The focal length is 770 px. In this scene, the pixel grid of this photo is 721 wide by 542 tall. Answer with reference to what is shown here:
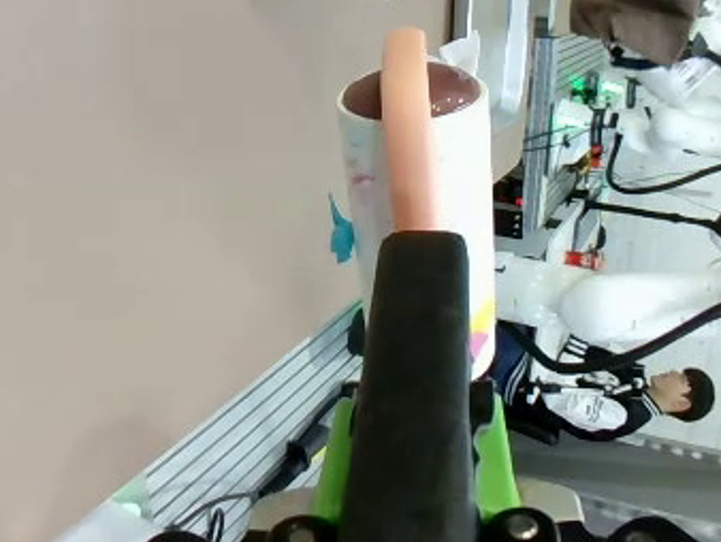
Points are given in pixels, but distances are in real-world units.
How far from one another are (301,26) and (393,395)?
55.0 centimetres

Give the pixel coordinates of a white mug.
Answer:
(457,156)

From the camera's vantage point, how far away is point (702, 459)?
4129mm

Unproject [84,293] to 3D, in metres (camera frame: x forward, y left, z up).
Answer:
(0.461, 0.171, -0.016)

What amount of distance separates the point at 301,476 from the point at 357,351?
8.97 inches

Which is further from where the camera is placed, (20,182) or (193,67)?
(193,67)

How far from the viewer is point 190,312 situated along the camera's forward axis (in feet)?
1.862

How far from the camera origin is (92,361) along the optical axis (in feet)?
1.577

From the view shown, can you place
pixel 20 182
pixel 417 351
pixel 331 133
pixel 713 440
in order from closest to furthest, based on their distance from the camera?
pixel 417 351
pixel 20 182
pixel 331 133
pixel 713 440

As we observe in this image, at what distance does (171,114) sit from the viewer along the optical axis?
49.6 cm

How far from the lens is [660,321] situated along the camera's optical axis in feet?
3.654

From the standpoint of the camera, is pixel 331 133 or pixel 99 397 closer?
pixel 99 397

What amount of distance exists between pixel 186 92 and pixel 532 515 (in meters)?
0.454

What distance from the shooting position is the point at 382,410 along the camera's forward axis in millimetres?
114

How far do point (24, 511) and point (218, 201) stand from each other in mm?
262

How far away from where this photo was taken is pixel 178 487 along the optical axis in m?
0.839

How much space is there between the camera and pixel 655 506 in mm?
3773

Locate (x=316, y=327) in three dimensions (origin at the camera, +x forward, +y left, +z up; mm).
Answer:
(759, 43, -56)
